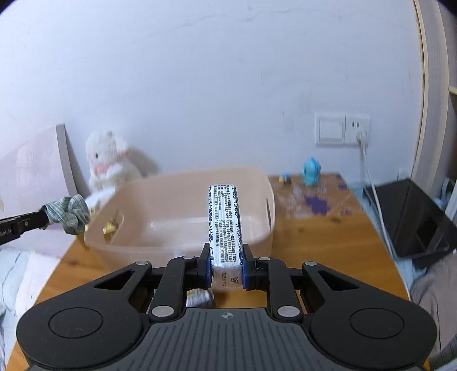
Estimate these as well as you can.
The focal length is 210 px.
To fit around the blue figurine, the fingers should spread 50mm.
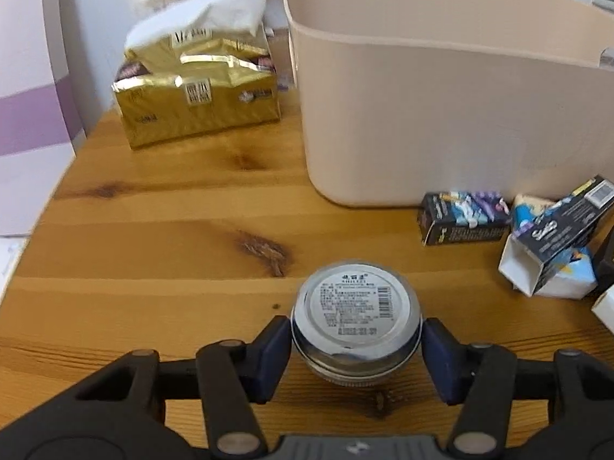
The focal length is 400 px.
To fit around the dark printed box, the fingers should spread 31mm.
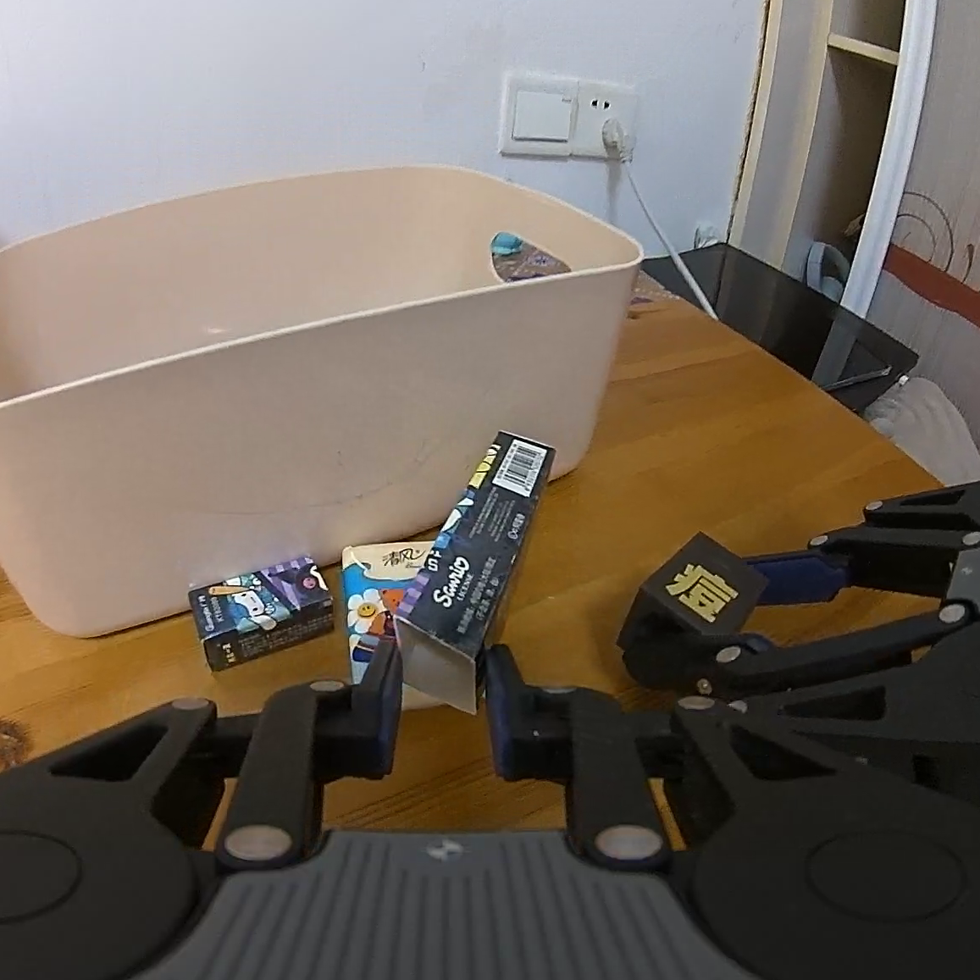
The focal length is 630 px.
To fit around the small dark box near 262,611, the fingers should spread 31mm.
